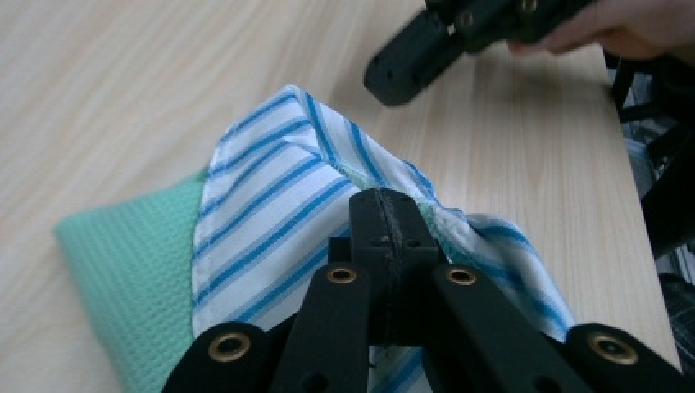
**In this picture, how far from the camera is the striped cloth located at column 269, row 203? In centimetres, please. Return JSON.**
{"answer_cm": 13.7}

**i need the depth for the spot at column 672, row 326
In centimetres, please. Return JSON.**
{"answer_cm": 25.9}

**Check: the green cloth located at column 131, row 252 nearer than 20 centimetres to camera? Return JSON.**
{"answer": true}

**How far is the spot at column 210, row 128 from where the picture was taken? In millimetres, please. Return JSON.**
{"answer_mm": 175}

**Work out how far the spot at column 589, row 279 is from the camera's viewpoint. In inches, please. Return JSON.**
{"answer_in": 6.9}

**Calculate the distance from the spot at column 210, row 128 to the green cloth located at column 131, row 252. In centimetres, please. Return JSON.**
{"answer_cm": 6.9}

